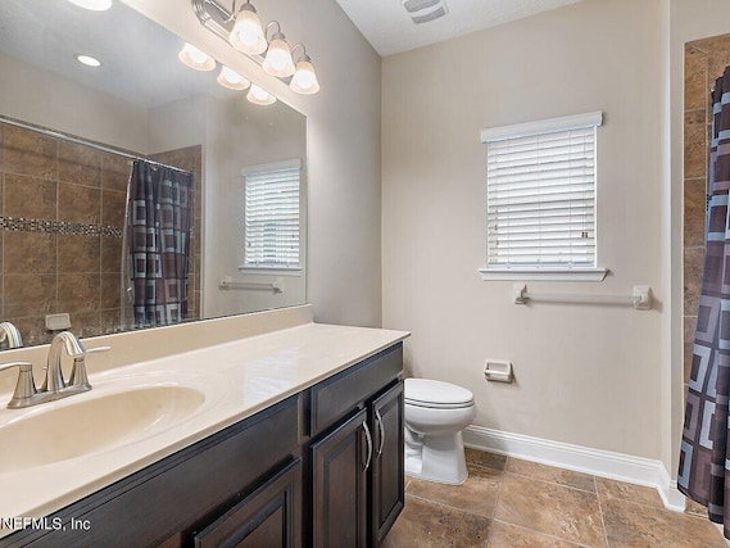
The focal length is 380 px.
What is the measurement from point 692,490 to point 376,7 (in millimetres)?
2678

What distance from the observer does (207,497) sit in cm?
70

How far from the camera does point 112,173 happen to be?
3.53ft

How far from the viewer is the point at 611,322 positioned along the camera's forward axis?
2.09 meters

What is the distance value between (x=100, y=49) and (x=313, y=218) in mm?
1042

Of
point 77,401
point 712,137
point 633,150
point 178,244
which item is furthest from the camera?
point 633,150

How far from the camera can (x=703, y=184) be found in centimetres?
174

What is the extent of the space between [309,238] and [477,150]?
124 centimetres

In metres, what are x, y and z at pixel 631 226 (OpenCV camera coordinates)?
(1.42, -0.25, 2.04)

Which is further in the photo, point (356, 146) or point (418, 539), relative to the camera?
point (356, 146)

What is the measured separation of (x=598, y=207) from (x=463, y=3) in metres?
1.35

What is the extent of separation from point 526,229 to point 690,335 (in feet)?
3.01

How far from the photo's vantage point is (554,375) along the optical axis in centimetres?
222

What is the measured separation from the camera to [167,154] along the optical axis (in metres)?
1.24

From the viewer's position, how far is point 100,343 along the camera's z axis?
1.01 metres

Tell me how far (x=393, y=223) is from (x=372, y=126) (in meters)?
0.66

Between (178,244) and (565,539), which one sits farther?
(565,539)

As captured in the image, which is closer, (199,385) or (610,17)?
(199,385)

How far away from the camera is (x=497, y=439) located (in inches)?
92.4

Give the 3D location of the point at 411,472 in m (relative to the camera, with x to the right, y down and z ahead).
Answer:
(0.25, 1.09, 2.09)

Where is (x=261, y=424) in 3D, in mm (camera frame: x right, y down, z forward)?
(-229, 329, 830)

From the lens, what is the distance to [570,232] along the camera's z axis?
2.17 meters

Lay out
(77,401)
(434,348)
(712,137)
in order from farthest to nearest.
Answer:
(434,348)
(712,137)
(77,401)
